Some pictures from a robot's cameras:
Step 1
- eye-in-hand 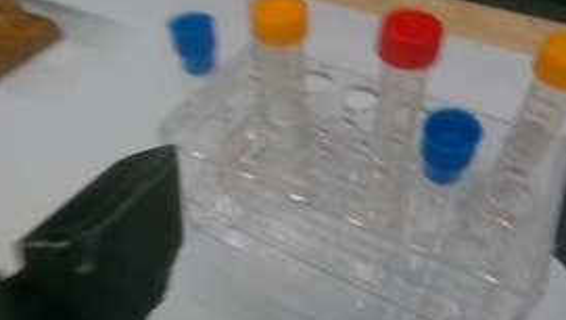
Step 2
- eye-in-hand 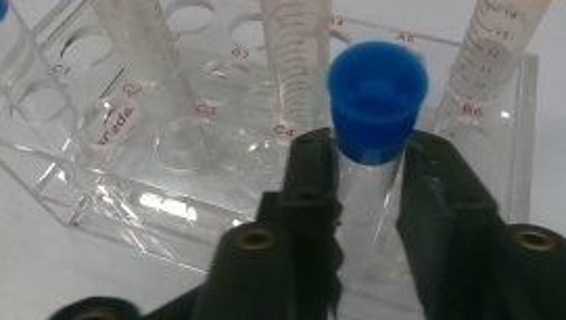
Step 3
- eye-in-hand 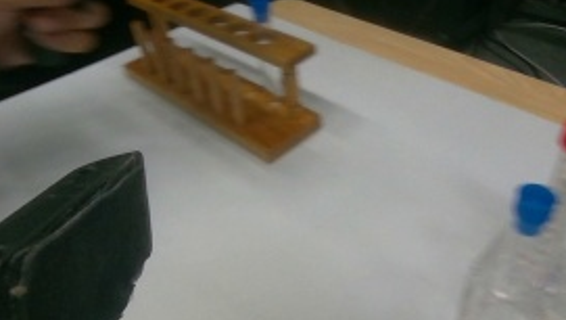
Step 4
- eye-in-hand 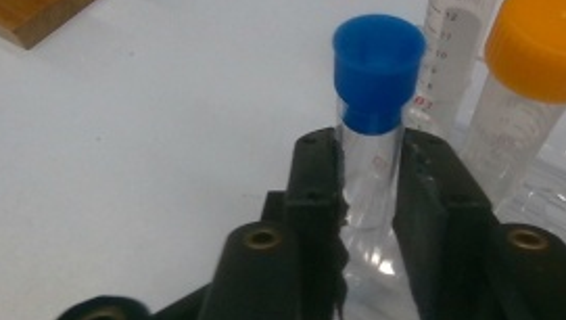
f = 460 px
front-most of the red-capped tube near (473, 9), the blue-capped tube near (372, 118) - The blue-capped tube
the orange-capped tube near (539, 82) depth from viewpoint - 7.3 centimeters
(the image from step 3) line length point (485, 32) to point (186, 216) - 168.7 centimeters
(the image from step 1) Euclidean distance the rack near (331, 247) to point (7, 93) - 25.1 centimeters
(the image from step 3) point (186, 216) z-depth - 35.8 centimeters
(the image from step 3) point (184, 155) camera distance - 41.3 centimeters
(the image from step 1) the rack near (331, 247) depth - 22.6 centimeters
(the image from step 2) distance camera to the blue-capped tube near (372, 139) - 7.6 centimeters
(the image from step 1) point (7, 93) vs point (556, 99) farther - Point (7, 93)
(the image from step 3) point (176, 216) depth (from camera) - 35.9 centimeters
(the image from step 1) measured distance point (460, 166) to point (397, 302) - 10.8 centimeters
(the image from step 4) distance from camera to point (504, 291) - 6.2 centimeters
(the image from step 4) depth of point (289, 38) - 24.9 centimeters
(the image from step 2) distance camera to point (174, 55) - 13.9 centimeters
